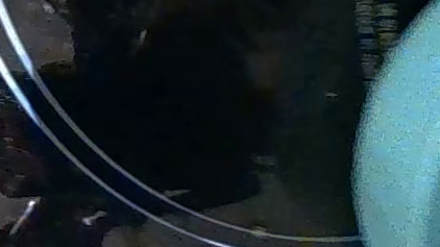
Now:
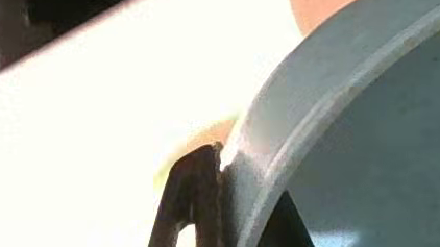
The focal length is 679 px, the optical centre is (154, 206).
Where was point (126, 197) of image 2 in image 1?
out of view
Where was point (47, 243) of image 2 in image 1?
out of view
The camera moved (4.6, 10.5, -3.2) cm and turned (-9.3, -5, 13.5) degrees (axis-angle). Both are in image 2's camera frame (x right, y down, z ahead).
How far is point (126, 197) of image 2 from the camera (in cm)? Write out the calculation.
In image 1: out of view, so can't triangulate
Estimated depth ~ 28.0 cm
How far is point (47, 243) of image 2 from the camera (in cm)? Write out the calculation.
In image 1: out of view, so can't triangulate
Estimated depth ~ 28.6 cm
